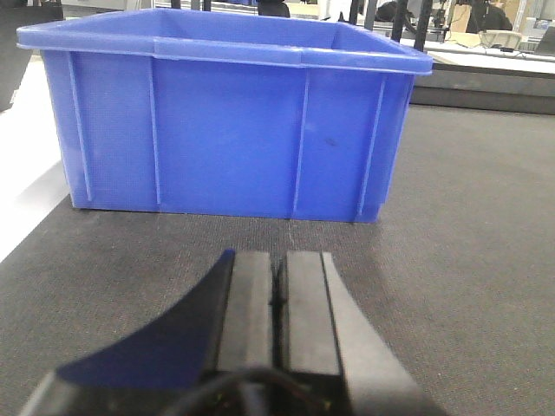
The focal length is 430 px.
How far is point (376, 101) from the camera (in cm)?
38.5
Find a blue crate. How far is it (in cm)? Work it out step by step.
Pixel: (189, 112)
Edge pixels: (53, 105), (403, 122)
Apparent size = sqrt((403 - 53)^2 + (122 - 105)^2) = 350 px
Physical size: about 31.4 cm
Depth = focal length * physical size / apparent size = 430 * 31.4 / 350 = 38.6 cm
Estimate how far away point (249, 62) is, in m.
0.35
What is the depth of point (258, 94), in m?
0.38
